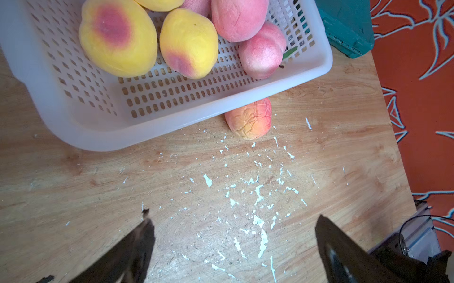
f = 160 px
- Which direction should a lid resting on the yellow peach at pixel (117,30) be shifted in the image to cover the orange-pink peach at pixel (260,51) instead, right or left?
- right
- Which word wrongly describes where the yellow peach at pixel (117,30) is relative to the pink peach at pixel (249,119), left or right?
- right
